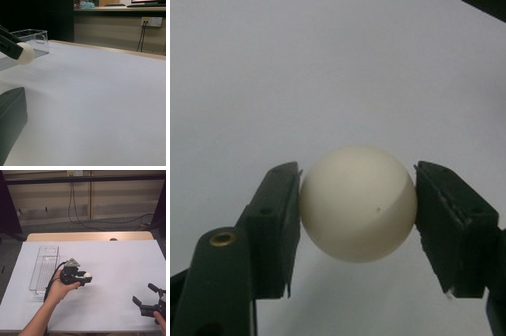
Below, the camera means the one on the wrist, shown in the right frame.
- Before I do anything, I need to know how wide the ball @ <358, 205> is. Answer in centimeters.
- ~3.4 cm
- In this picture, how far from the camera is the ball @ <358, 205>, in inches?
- ~3.1 in
